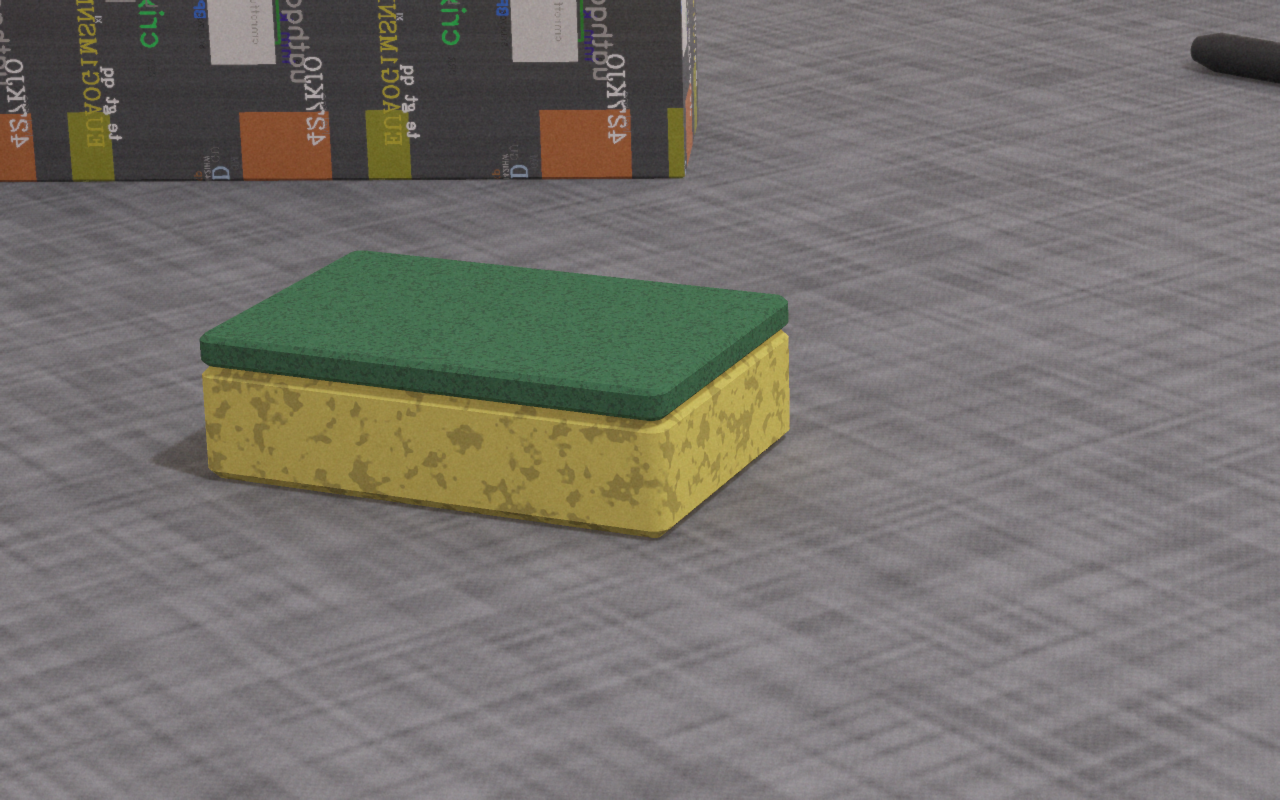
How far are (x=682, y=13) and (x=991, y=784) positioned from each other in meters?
0.362

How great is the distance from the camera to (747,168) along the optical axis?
86.9cm

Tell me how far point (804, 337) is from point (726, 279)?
0.046 metres

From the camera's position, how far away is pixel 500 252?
804 mm

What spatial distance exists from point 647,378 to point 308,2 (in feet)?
0.859

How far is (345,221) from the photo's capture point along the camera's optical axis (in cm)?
83.2

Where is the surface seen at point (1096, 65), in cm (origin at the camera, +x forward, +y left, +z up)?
(96.3, -12.6, 9.3)

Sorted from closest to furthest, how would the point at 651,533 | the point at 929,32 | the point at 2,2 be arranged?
the point at 651,533, the point at 2,2, the point at 929,32

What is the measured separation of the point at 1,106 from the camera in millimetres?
867

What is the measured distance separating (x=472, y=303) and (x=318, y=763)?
5.93 inches

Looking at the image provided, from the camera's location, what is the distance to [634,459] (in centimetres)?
62.1

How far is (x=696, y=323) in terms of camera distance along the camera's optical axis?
25.70 inches

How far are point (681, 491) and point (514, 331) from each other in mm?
48

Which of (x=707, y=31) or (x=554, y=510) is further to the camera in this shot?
(x=707, y=31)

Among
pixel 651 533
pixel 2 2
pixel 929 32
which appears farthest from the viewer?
pixel 929 32

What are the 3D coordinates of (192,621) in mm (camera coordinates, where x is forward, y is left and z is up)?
(595, 77, -38)

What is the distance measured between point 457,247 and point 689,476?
191 mm

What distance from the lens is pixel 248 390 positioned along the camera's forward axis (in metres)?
0.652

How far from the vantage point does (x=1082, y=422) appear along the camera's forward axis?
2.234 ft

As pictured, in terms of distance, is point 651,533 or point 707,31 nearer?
point 651,533

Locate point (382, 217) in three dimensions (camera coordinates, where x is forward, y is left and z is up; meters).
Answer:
(0.834, 0.062, 0.044)

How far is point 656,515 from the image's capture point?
0.624 meters
